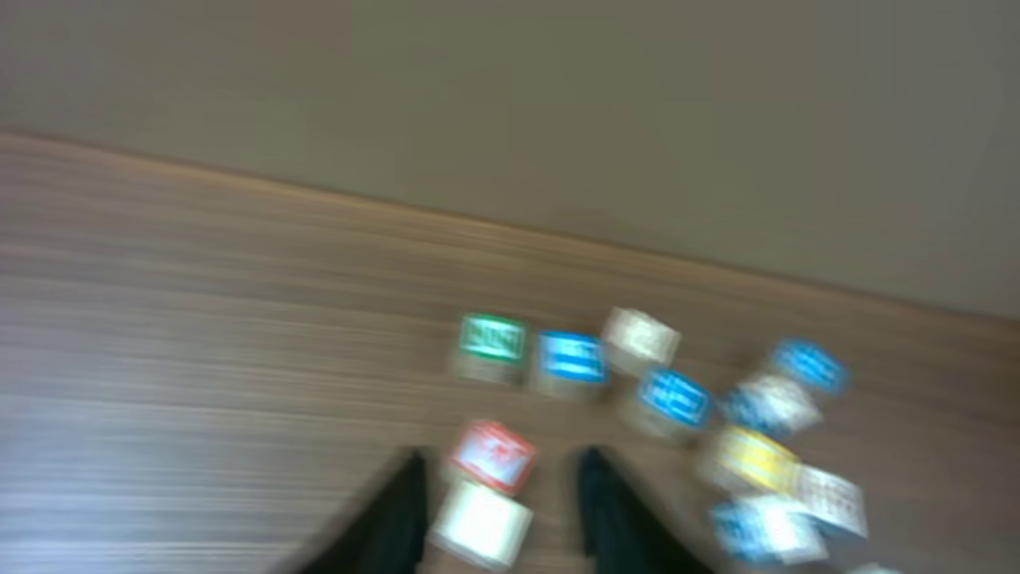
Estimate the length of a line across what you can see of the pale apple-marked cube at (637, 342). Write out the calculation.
Real size ≈ 4.2 cm
Endpoints: (626, 373), (648, 316)
Apparent size = √((648 - 626)² + (373 - 316)²) = 61 px
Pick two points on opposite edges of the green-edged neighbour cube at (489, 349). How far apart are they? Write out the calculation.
Real size ≈ 4.1 cm
Endpoints: (485, 380), (494, 316)
Apparent size = √((494 - 485)² + (380 - 316)²) = 65 px
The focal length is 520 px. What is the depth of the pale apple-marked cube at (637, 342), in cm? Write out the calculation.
Distance from the camera = focal length · real size / apparent size = 520 · 4.2 / 61 = 35.8 cm
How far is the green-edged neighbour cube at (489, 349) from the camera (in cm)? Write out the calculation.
Distance from the camera = focal length · real size / apparent size = 520 · 4.1 / 65 = 32.8 cm
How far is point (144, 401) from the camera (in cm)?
28.2
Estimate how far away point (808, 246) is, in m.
0.42
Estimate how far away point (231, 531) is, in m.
0.26
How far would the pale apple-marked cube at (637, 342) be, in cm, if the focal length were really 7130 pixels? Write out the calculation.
Distance from the camera = focal length · real size / apparent size = 7130 · 4.2 / 61 = 490.9 cm
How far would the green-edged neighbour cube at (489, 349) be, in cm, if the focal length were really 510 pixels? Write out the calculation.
Distance from the camera = focal length · real size / apparent size = 510 · 4.1 / 65 = 32.2 cm
